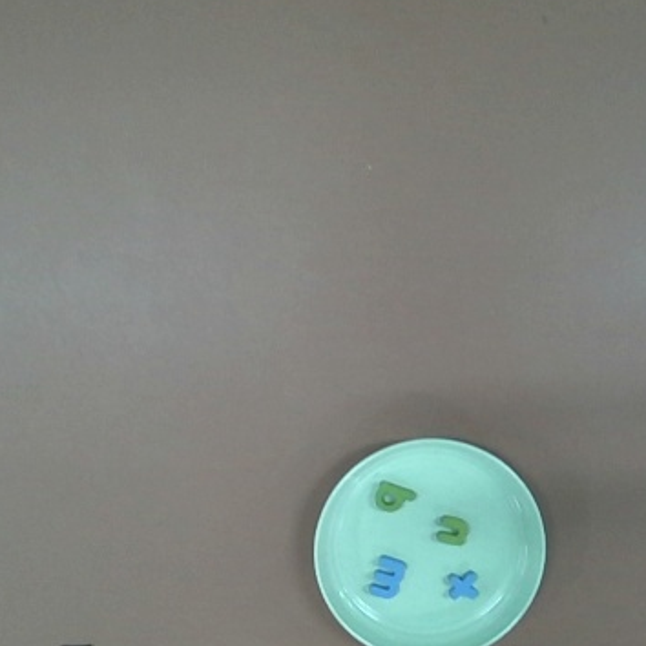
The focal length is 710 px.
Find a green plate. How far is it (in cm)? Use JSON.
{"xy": [429, 537], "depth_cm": 63.0}
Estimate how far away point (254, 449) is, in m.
0.623
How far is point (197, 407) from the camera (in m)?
0.617
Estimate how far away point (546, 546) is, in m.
0.639
